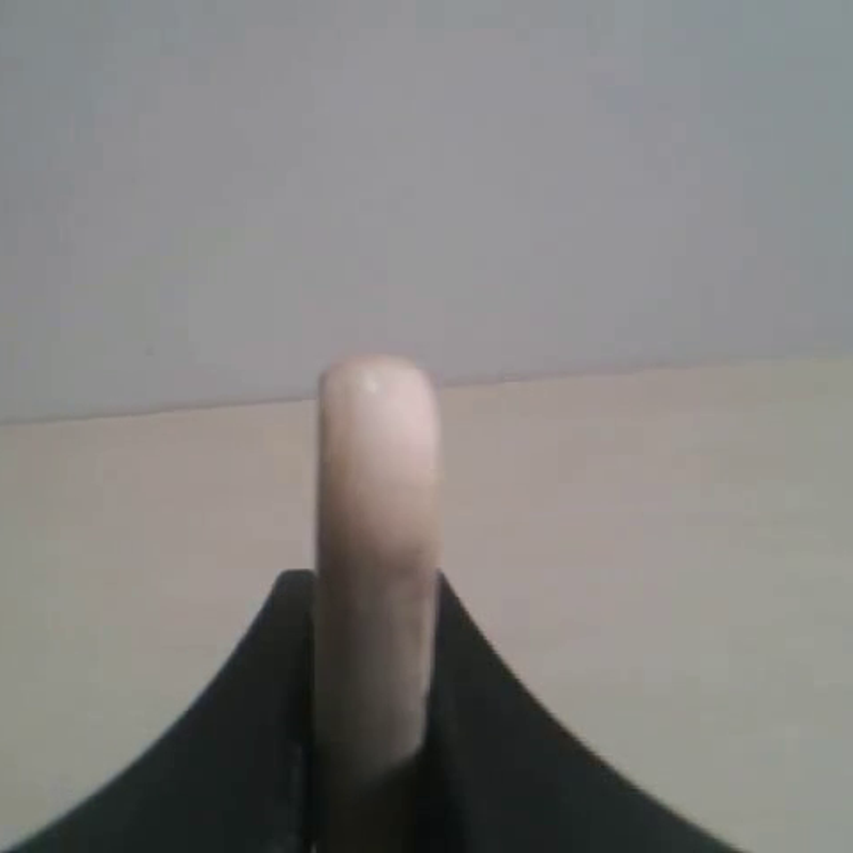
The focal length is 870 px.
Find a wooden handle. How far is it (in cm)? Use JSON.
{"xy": [377, 507], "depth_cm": 7.8}
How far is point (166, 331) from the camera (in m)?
0.522
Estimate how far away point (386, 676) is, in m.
0.082
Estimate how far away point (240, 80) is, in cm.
44.0
